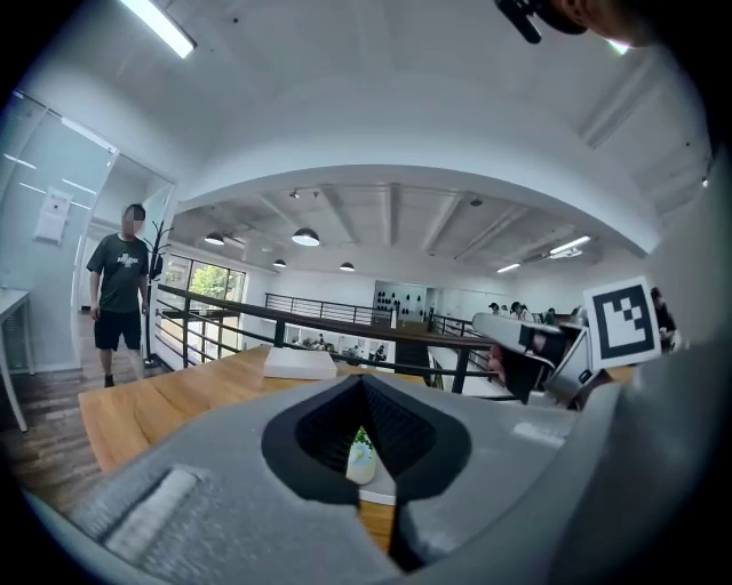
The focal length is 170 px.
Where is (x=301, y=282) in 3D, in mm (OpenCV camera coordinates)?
(-3077, -388, 8078)

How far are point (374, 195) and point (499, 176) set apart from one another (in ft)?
11.979

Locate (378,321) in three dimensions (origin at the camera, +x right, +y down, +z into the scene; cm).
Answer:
(63.5, 149.4, 820.6)

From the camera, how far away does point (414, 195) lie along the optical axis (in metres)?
3.972

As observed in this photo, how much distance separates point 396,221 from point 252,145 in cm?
461.7

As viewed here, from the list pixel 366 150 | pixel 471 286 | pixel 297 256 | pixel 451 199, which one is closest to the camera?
pixel 366 150

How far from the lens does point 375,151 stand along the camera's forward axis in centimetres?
116.1

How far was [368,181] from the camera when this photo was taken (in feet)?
4.420

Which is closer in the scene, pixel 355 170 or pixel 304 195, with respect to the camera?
pixel 355 170

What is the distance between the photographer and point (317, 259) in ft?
25.635

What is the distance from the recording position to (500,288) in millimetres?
6630

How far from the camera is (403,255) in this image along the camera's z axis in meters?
7.635

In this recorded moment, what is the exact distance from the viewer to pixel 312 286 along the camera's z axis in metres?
8.058

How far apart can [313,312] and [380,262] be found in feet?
12.829

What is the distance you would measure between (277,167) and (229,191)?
2.506 feet

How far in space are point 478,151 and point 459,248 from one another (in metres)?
5.916

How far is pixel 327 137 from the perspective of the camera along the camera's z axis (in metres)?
1.260

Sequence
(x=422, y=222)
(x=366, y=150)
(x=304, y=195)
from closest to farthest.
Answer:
(x=366, y=150) → (x=304, y=195) → (x=422, y=222)

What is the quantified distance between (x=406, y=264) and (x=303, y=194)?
5168 mm

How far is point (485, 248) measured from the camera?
5517mm

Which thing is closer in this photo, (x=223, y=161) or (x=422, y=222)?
(x=223, y=161)

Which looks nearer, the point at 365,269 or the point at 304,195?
the point at 304,195

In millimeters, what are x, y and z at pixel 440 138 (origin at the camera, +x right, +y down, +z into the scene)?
(634, -1271, 1091)
